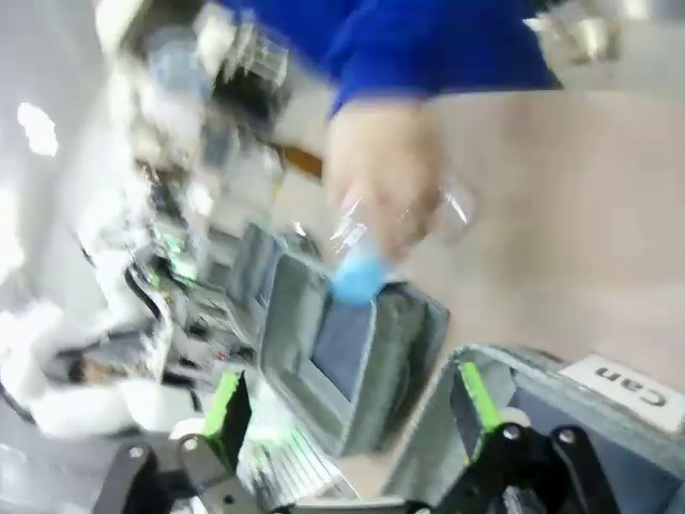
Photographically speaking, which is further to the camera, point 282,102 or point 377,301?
point 282,102

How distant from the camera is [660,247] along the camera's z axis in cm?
26.0

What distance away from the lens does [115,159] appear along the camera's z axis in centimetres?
460.2

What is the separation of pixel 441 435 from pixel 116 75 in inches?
234.89

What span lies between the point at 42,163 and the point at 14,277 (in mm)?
1316

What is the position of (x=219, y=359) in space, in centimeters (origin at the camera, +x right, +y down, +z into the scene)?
(-82.4, 62.6, 245.1)

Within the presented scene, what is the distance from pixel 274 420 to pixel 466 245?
0.741 m

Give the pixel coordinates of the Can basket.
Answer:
(503, 368)

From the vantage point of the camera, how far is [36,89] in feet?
7.751

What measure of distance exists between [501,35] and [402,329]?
19.28 inches

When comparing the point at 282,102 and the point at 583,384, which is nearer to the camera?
the point at 583,384

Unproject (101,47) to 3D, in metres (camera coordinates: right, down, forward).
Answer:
(-2.954, -2.673, 3.498)

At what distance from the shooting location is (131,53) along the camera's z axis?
4412 millimetres

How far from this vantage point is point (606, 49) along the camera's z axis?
114.3 cm

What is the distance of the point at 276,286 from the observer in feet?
2.088

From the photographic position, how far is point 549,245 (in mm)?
364

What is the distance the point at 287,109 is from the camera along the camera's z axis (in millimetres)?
4269
